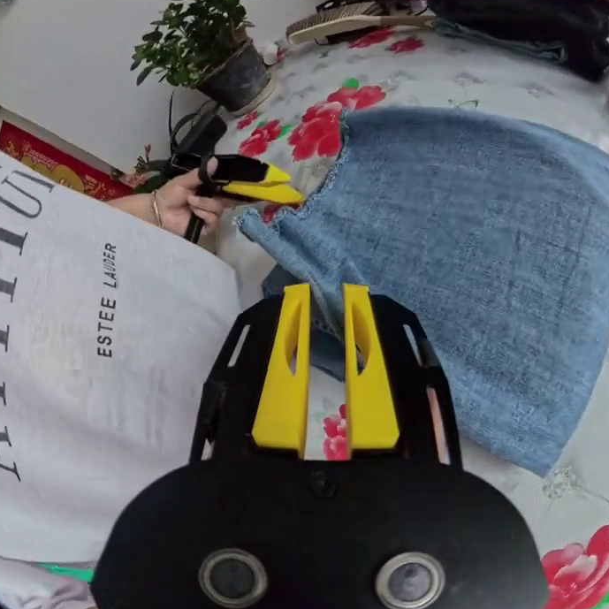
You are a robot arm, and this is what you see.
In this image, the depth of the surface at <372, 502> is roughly 4 centimeters.
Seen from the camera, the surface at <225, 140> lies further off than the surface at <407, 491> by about 62 centimeters.
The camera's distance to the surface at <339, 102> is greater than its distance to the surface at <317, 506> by 35 centimeters.
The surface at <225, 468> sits 5 centimeters from the camera.
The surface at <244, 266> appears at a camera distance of 38 centimeters.
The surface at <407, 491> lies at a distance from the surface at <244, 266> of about 37 centimeters.
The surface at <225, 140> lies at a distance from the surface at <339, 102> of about 43 centimeters.
